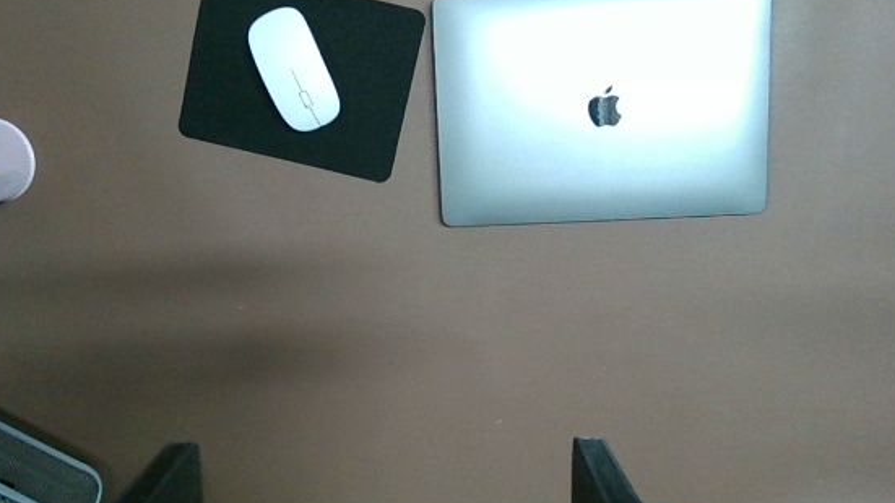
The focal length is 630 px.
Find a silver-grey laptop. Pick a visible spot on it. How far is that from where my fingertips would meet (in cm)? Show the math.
Where the fingertips would meet: at (389, 453), depth ≈ 16.4 cm
Silver-grey laptop: at (598, 103), depth ≈ 57.5 cm
Ahead = object depth − fingertip depth = 57.5 − 16.4 = 41.1 cm
Right of the fingertips ≈ 16.5 cm
Down from the fingertips ≈ -16.6 cm
Total distance = √(ahead² + right² + down²) = √(41.1² + 16.5² + (-16.6)²) = 47.3 cm
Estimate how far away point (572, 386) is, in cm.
62.1
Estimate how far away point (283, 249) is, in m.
0.612
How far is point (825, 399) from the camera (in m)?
0.615
